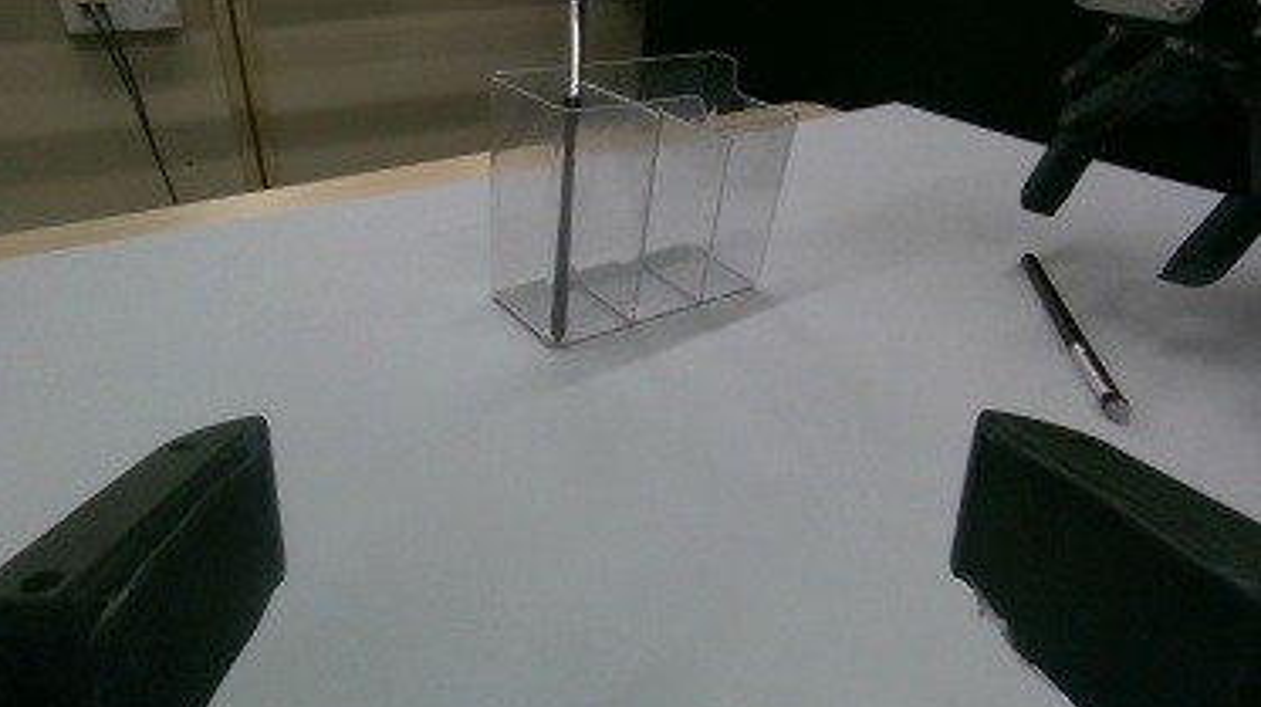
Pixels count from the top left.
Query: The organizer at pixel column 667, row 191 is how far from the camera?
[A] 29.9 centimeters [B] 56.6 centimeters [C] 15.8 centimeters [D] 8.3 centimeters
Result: A
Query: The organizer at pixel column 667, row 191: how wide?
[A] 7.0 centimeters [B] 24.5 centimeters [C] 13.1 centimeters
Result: C
